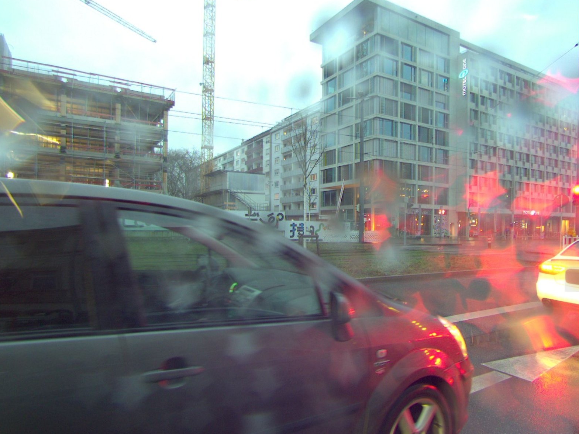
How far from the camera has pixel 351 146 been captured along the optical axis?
196 ft

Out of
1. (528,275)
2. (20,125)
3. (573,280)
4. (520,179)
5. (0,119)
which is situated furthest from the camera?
(520,179)

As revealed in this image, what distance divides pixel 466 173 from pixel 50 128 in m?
63.1

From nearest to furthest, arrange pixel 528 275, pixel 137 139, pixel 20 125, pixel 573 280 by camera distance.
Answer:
pixel 573 280
pixel 528 275
pixel 20 125
pixel 137 139

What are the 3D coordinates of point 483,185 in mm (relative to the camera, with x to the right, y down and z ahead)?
(34953, -5459, 66863)

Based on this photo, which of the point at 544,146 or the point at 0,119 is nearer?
the point at 0,119

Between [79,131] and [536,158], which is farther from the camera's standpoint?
[536,158]

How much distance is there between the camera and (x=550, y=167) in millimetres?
79382

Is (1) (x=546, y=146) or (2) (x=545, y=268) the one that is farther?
(1) (x=546, y=146)

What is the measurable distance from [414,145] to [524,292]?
2287 inches

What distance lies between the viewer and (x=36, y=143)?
4356 centimetres

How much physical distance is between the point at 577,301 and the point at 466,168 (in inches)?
2569

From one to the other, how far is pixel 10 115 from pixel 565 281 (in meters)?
43.6

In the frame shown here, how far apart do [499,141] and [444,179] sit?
15.5 metres

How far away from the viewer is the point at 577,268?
5380 millimetres

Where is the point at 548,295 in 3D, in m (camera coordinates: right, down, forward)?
(3.93, 1.16, 5.66)

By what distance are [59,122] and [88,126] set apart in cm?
350

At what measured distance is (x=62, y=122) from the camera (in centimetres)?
3825

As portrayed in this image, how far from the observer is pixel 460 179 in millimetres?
64612

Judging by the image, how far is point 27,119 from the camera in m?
38.3

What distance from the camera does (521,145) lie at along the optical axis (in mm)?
73706

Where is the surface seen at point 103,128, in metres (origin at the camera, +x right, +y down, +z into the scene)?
(-20.23, -9.21, 38.75)

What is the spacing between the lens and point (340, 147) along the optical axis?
2467 inches
